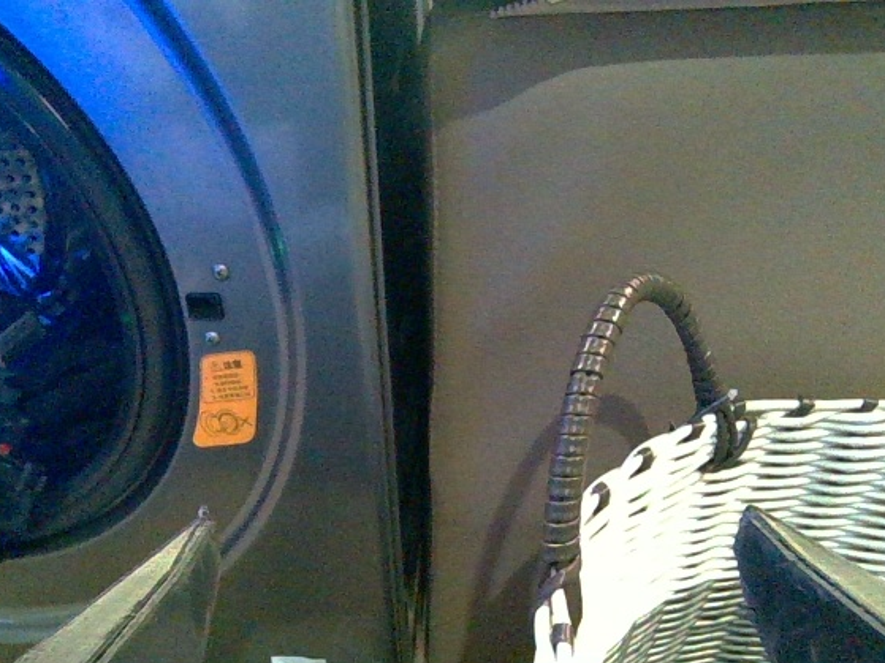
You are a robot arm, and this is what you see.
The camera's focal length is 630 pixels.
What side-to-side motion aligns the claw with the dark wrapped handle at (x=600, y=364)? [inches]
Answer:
right by 2 inches
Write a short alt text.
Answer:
A woven basket beside a front-loading washing machine, seen from a gripper.
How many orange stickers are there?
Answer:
Just one.
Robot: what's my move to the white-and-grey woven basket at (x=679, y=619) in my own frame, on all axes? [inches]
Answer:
right by 6 inches / down by 9 inches / forward by 7 inches
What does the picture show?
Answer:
A gripper's two jaws reach into view in front of a grey front-loading washing machine on the left and a white woven basket with a dark wrapped handle on the right.
